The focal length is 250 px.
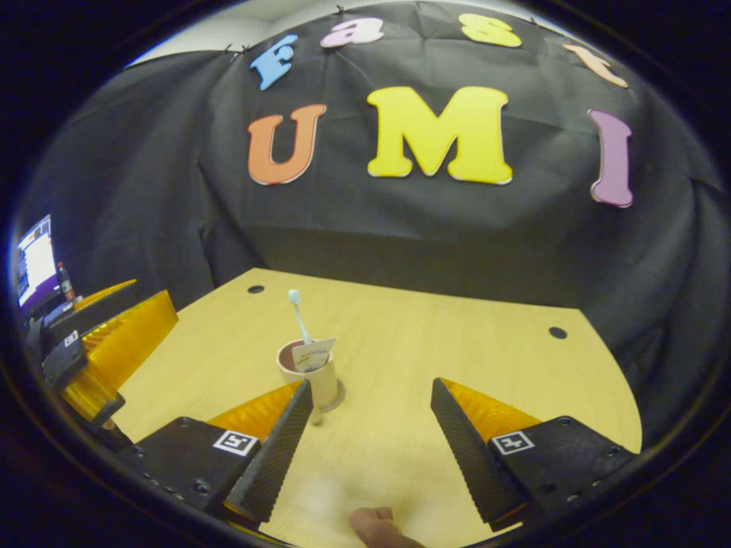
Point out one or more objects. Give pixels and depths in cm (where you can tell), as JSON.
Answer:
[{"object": "toothpaste", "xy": [313, 354]}, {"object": "lit screen", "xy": [37, 263]}, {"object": "toothbrush", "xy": [295, 301]}, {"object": "coaster", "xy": [337, 400], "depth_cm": 33.3}]

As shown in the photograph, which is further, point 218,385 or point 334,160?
point 334,160

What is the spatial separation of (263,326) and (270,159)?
546mm

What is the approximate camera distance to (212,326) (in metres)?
0.505

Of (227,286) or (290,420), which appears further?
(227,286)

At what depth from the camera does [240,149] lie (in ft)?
2.029

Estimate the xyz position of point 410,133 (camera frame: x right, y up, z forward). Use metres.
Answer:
(0.107, 0.403, 0.515)

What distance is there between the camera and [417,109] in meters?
0.480

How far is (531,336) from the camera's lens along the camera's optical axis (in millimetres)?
466

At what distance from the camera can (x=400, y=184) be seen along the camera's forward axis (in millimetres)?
575

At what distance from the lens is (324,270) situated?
2.403 feet

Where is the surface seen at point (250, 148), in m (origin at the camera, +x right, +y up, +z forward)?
(-0.376, 0.463, 0.627)

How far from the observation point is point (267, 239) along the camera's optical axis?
716 mm

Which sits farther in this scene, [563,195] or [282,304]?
[282,304]

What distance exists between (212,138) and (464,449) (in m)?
1.017

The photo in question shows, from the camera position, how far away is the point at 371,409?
12.48 inches

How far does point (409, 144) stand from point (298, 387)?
2.021 ft

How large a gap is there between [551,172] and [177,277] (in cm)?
122.8
